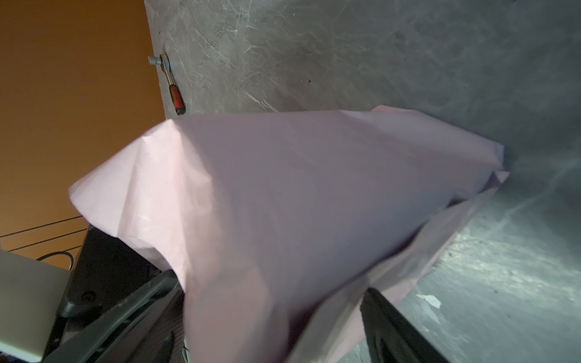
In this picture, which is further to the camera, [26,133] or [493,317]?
[26,133]

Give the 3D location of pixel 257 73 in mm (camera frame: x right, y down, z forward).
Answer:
(-38, -113, 244)

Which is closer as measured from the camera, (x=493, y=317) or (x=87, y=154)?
(x=493, y=317)

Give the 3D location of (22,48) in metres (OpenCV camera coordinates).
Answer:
(-0.596, -0.277, 0.437)

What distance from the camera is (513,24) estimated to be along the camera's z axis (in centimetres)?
10.3

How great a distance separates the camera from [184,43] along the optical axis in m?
0.382

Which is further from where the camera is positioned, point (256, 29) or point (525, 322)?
point (256, 29)

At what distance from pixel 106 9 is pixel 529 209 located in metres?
0.823

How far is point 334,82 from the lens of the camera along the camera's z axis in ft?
0.571

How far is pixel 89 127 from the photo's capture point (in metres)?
0.527

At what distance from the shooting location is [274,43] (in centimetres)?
21.3

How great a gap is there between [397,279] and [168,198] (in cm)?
10.6

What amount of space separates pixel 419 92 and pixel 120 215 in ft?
0.541

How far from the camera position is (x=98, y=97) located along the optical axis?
0.530 meters

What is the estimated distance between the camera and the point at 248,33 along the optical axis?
9.37 inches

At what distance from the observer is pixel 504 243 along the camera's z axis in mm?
123

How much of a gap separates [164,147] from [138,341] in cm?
5.8
